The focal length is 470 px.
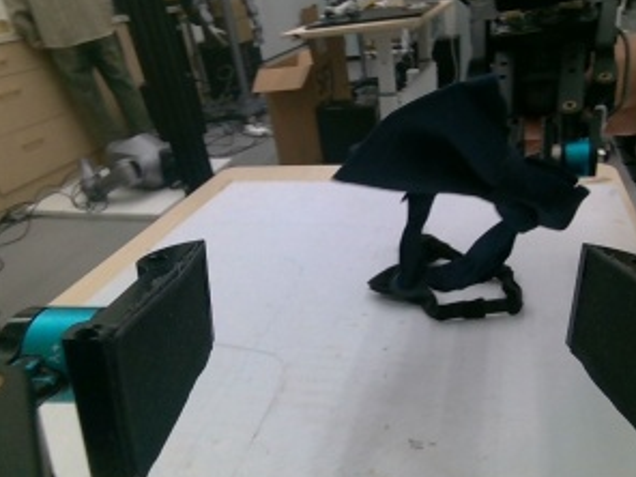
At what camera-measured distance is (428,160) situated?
0.134 metres

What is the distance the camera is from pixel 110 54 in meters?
2.548

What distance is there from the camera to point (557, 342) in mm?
320

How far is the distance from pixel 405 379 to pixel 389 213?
0.253 m

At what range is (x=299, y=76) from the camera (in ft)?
7.216

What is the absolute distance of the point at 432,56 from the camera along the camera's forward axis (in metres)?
2.986

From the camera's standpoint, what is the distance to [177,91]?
1.393m

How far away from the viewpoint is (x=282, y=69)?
225.7 cm

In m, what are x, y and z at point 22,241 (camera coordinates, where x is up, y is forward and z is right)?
(-0.015, 2.210, -1.361)

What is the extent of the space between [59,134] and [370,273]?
2882 mm

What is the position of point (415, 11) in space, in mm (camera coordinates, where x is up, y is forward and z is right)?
(967, 1964, 418)

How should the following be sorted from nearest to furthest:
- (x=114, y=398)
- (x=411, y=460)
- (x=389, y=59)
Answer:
(x=114, y=398) → (x=411, y=460) → (x=389, y=59)

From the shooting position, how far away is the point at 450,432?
0.272 metres

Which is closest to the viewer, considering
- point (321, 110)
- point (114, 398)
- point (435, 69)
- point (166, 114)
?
point (114, 398)

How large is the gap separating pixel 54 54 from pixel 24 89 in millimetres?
254

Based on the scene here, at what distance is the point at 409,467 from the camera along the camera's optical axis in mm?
258

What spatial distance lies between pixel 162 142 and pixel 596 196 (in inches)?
89.45

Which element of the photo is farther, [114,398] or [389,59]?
[389,59]

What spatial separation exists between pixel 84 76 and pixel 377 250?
2.628m

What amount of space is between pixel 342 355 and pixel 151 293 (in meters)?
0.284

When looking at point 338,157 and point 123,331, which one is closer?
point 123,331

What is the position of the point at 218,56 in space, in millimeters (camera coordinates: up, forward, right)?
(1350, 3505, -737)

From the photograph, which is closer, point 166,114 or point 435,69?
point 166,114
